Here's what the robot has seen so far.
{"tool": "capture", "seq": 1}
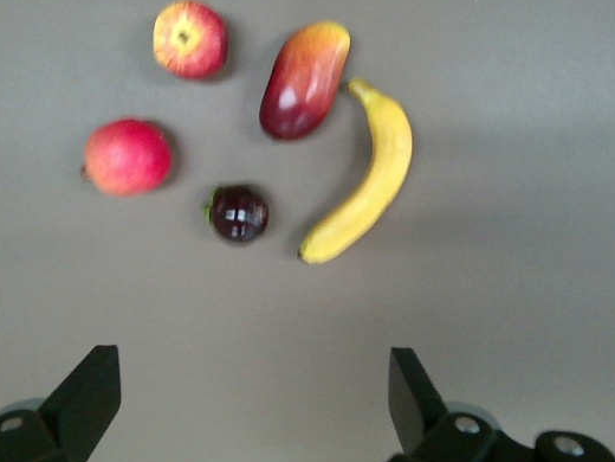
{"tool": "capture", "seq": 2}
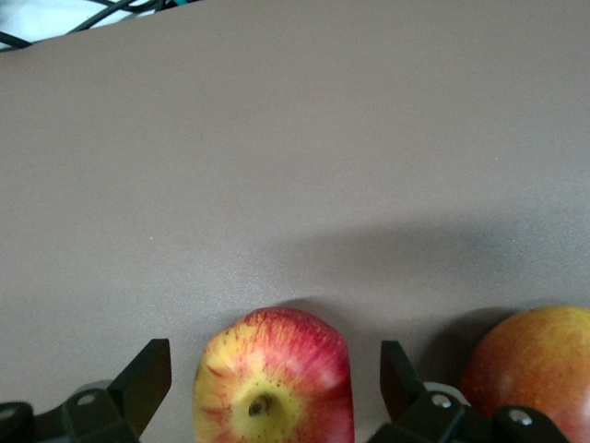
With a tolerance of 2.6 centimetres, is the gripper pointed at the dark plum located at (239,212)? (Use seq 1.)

No

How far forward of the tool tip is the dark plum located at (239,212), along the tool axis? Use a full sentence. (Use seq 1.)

Projected onto the approach axis, the distance from the fingertips to the dark plum located at (239,212) comes to 28.0 centimetres.

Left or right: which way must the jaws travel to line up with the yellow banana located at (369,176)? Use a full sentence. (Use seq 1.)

Relative to the end effector, the yellow banana located at (369,176) falls on the right.

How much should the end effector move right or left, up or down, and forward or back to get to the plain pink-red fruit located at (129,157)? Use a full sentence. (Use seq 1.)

Getting the fingertips onto the plain pink-red fruit located at (129,157) requires moving 13.2 centimetres to the left, 7.6 centimetres up and 26.5 centimetres forward.

